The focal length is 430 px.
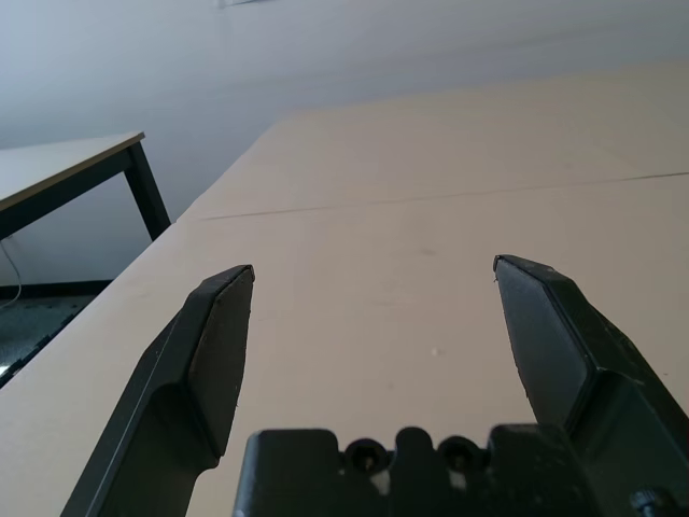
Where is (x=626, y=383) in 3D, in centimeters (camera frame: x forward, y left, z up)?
(7.4, -4.9, -2.2)

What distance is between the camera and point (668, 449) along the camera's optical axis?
0.066m

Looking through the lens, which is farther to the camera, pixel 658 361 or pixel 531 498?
pixel 658 361

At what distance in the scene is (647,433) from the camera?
70 mm

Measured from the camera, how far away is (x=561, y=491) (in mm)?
55

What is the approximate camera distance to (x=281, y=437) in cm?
6.5

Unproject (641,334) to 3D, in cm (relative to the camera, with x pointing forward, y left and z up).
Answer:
(23.4, -16.4, -4.1)

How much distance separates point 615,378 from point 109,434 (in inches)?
3.46

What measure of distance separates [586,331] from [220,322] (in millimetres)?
78

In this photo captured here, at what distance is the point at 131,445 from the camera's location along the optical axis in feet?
0.225

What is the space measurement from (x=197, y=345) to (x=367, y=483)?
1.80 inches

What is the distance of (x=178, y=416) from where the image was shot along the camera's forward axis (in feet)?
0.269

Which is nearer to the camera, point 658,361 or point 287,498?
point 287,498

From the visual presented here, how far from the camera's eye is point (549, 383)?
90mm

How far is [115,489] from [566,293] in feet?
0.307

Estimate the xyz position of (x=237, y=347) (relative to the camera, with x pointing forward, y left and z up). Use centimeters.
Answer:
(10.9, 2.8, -2.2)

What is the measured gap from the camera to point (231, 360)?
104 mm

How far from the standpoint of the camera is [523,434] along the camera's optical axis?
0.203 ft

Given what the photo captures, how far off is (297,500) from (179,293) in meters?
0.309
